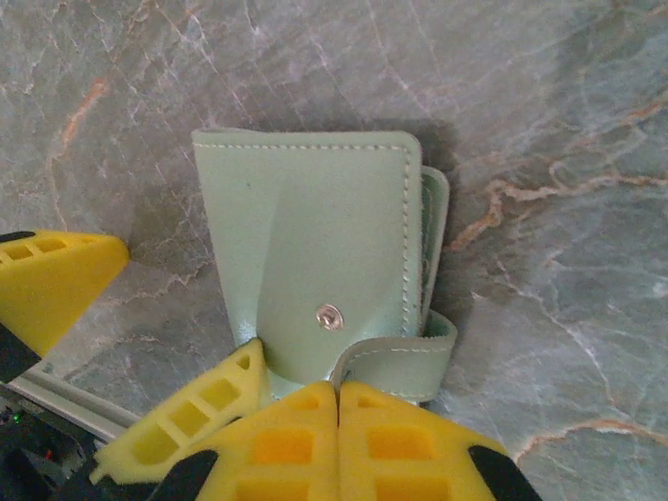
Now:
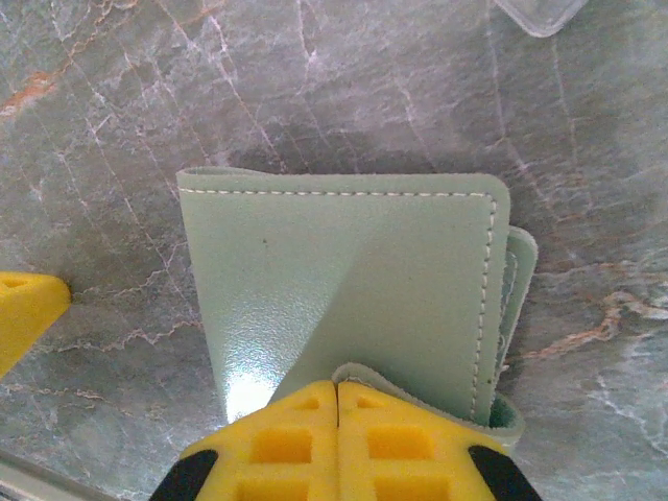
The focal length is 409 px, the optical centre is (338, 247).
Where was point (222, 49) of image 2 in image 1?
[202, 37]
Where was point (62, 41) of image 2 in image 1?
[108, 52]
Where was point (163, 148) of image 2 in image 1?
[175, 120]
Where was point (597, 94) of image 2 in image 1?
[442, 18]
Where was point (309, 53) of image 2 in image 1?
[254, 28]
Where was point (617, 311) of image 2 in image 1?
[498, 198]
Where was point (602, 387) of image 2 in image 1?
[503, 271]
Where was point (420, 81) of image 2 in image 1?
[326, 34]
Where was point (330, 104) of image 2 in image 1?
[273, 64]
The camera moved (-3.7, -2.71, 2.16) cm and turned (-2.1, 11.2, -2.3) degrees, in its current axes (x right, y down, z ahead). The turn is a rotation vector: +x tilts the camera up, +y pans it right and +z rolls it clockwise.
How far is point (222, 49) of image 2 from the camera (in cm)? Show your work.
Match in image 1: (202, 37)
Lens distortion: small
Corrected for the turn = (202, 37) rotated by (2.1, -11.2, 2.3) degrees = (112, -10)
Parallax in x = 112 − 222 = -110 px
Pixels from centre = 112 − 338 = -226 px
Depth = (focal length × move right − pixels from centre × move ahead) / parallax = (409 × (-3.7) − (-226) × 2.16) / (-110) = (-1513.3 − (-488.16)) / (-110) = -1025.14 / (-110) = 9.3 cm
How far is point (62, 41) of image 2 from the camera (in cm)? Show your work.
Match in image 1: (108, 52)
Lens distortion: small
Corrected for the turn = (108, 52) rotated by (2.1, -11.2, 2.3) degrees = (-8, -10)
Parallax in x = -8 − 62 = -70 px
Pixels from centre = -8 − 338 = -346 px
Depth = (focal length × move right − pixels from centre × move ahead) / parallax = (409 × (-3.7) − (-346) × 2.16) / (-70) = (-1513.3 − (-747.36)) / (-70) = -765.94 / (-70) = 10.9 cm
